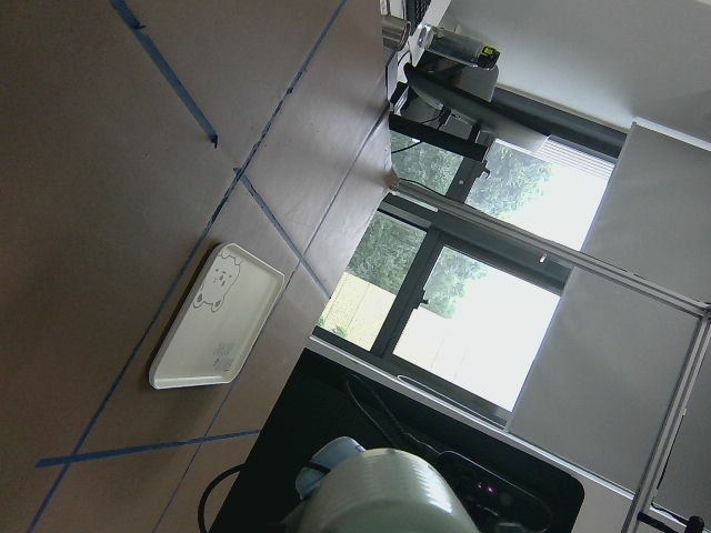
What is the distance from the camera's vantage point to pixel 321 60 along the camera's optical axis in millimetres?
754

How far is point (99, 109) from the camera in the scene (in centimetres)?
41.8

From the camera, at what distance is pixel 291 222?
92.2cm

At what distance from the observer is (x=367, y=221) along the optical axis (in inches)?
57.39

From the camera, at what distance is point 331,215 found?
1.121m

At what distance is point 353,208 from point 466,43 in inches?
25.01

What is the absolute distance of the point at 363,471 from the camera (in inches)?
6.04

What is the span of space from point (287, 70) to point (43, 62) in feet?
1.189

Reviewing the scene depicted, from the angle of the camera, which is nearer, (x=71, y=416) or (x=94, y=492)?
(x=71, y=416)

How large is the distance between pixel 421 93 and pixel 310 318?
24.10 inches

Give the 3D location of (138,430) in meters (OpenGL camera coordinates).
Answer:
(-0.304, -0.225, -0.722)

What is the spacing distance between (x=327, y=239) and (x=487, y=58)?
75.6 centimetres

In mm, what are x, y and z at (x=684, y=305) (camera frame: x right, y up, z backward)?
(835, -93, -1309)

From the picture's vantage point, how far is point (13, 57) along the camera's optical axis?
33.4 cm

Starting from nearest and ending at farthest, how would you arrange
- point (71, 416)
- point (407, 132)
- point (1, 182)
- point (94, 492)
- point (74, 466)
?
point (1, 182), point (71, 416), point (74, 466), point (94, 492), point (407, 132)

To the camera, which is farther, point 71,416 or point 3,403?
point 71,416

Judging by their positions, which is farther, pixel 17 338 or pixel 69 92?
pixel 17 338

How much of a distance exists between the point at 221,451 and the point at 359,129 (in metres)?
0.741

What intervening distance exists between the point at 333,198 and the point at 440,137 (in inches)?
13.94

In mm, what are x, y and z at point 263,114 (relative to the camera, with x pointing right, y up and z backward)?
(-119, 199, -666)

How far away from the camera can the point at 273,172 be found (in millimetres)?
766

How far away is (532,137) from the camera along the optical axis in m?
1.053

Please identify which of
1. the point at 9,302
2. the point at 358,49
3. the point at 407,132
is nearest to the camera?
the point at 9,302
